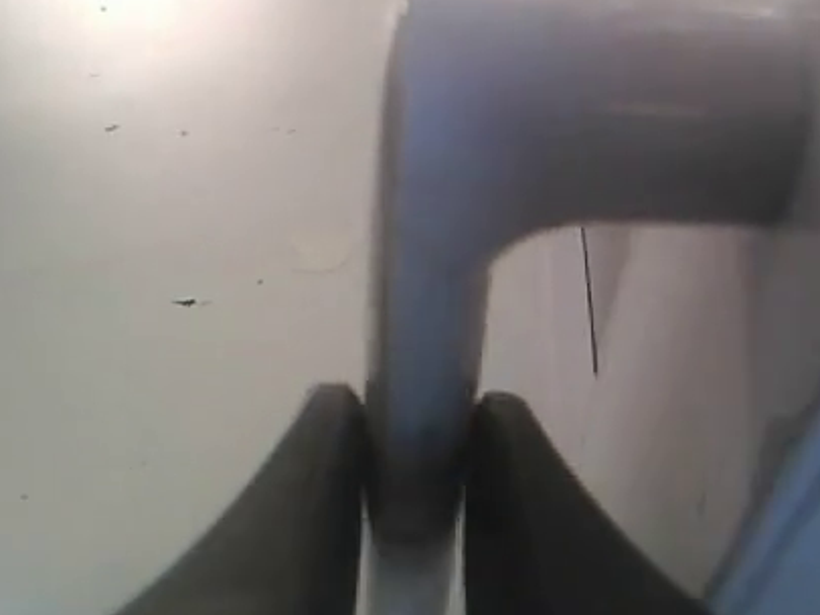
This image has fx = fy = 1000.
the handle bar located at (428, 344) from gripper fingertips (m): 0.023
